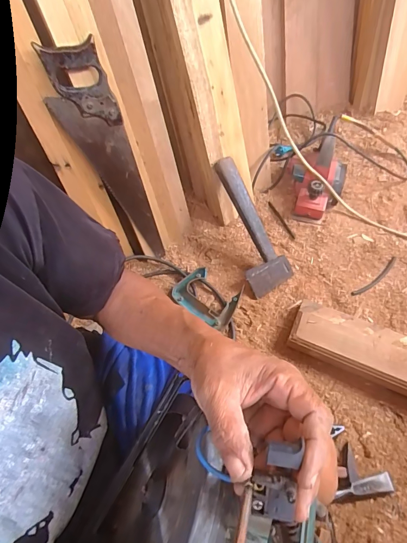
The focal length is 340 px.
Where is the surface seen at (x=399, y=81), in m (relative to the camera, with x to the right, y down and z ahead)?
(0.699, -0.676, 1.214)

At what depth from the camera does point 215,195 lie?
2.911ft

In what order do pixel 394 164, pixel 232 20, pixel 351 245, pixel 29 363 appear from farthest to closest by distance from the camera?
pixel 394 164 > pixel 351 245 > pixel 232 20 > pixel 29 363

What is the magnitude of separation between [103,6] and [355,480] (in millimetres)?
932

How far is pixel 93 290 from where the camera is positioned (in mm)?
392

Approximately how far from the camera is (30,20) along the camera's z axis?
493 millimetres

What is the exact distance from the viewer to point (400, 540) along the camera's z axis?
0.610 meters

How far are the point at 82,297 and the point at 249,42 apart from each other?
65.2cm

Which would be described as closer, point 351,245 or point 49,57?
point 49,57

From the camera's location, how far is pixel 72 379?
38.4cm

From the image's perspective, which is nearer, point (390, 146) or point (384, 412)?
point (384, 412)

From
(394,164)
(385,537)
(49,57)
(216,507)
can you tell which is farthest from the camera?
(394,164)

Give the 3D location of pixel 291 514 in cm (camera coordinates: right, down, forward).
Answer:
(5.6, 15.6, 21.9)

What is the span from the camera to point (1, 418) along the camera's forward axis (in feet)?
0.920

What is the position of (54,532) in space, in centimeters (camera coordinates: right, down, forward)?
(-15.4, 27.0, 35.2)

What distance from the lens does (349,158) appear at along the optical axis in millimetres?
1054

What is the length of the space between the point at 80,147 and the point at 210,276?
1.413 feet

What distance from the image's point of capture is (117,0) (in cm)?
53.3

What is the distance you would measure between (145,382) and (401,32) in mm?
1302

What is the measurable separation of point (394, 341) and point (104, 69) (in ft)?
2.556

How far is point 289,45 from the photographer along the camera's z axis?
1078 mm

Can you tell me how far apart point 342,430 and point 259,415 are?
51.8 centimetres

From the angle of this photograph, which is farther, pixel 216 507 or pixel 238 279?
pixel 238 279
